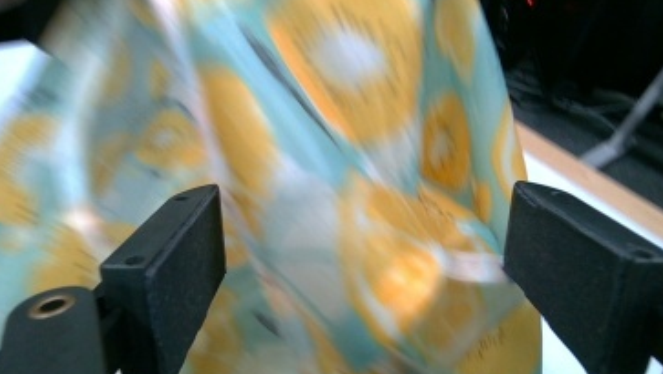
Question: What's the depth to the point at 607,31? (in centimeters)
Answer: around 162.0 cm

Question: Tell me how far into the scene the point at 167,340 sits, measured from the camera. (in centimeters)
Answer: around 7.0 cm

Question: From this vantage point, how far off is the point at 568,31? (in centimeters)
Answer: around 150.6 cm

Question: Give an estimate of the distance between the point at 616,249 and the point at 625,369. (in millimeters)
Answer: around 22 mm

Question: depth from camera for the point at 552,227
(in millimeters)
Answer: around 83 mm

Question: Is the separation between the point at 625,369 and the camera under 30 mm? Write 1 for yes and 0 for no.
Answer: 0

